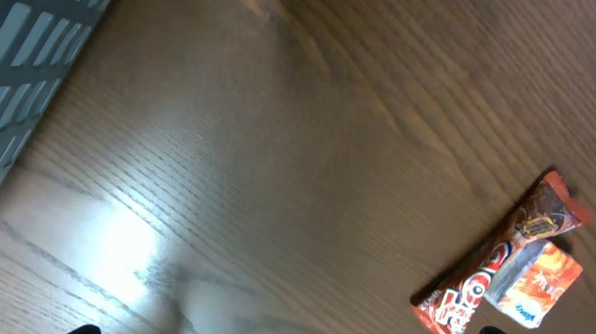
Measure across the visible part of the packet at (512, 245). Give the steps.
Physical size: about 17.1 cm
Endpoints: (427, 327), (568, 192)
Apparent size = sqrt((568 - 427)^2 + (327 - 192)^2) = 195 px
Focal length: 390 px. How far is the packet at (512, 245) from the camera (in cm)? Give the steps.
Distance = focal length * physical size / apparent size = 390 * 17.1 / 195 = 34.2 cm
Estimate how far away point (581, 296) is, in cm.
39.0
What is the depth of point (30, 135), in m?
0.276
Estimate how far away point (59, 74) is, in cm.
25.0
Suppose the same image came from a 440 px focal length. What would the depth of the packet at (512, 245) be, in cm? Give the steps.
Distance = focal length * physical size / apparent size = 440 * 17.1 / 195 = 38.6 cm
